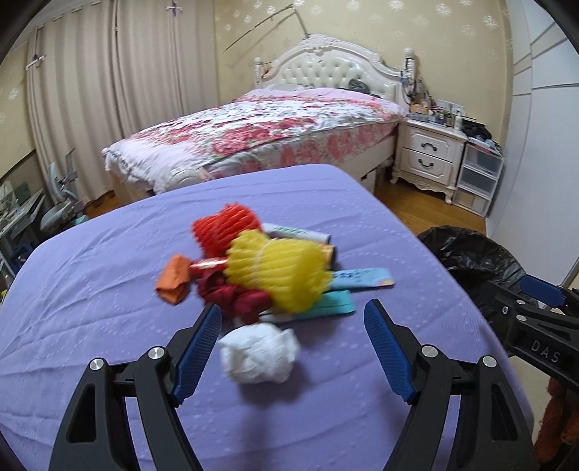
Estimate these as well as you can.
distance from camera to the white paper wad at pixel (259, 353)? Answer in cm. 11.8 centimeters
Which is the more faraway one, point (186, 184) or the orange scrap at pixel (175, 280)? point (186, 184)
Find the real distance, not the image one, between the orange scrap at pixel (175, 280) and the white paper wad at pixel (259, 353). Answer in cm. 12.2 centimeters
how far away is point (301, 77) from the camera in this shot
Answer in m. 2.051 meters
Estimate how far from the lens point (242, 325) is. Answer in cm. 15.5 centimeters
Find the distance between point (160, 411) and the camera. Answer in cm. 4.2 centimeters
